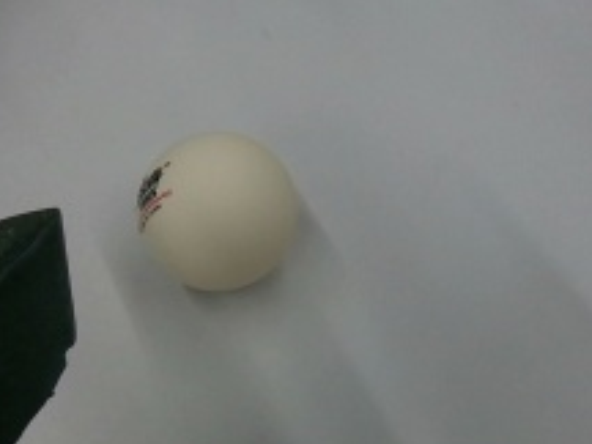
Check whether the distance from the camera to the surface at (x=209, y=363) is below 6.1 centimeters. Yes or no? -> no
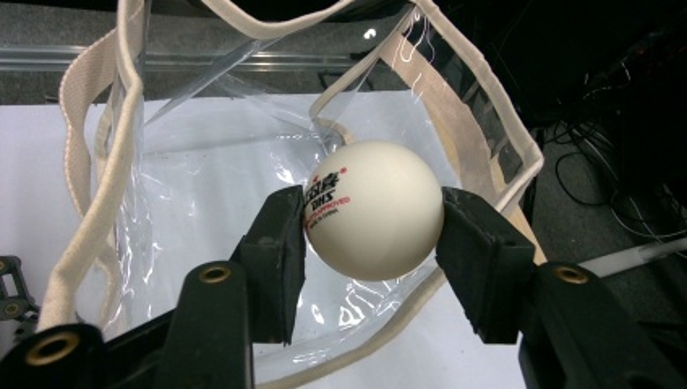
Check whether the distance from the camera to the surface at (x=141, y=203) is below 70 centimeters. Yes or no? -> yes
